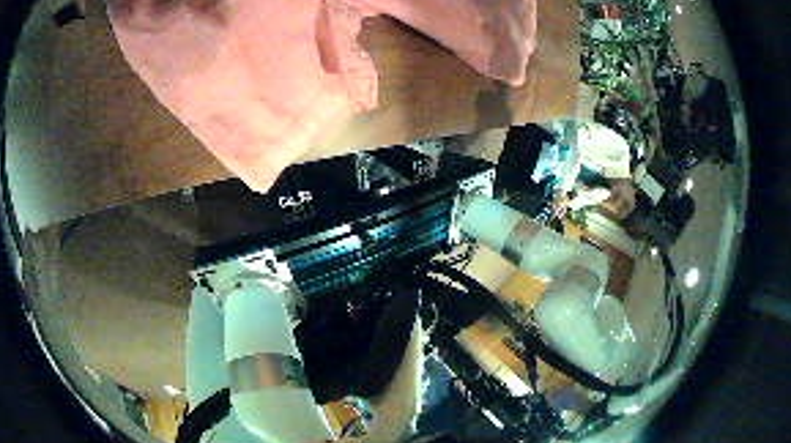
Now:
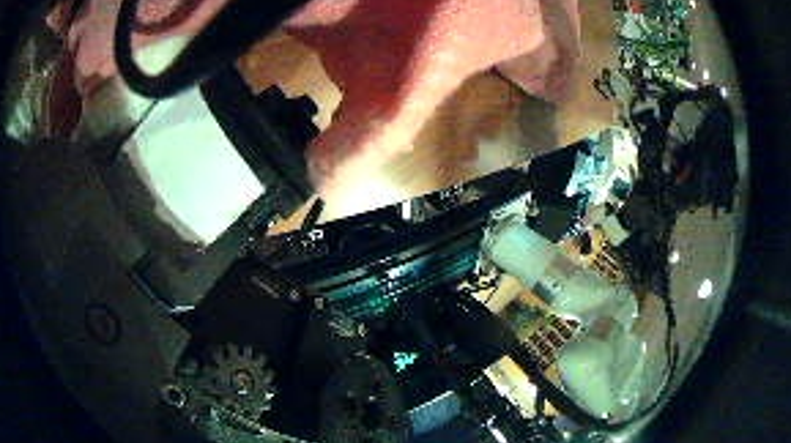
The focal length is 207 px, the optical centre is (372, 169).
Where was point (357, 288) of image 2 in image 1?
[335, 249]
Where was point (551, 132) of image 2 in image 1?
[507, 109]
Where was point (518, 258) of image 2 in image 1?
[486, 224]
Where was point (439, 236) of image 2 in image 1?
[413, 200]
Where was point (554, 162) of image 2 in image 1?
[522, 148]
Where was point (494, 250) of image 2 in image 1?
[463, 218]
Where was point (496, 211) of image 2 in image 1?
[464, 181]
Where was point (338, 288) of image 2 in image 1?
[317, 247]
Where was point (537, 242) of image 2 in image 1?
[503, 210]
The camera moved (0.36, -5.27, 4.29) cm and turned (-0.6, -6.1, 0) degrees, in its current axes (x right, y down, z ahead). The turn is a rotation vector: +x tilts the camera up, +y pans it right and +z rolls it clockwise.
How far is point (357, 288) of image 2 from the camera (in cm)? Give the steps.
In image 1: (335, 249)
Lens distortion: too large to triangulate
Estimated depth ≈ 27.3 cm
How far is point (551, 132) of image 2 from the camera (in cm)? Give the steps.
In image 1: (507, 109)
Lens distortion: too large to triangulate
Estimated depth ≈ 23.1 cm
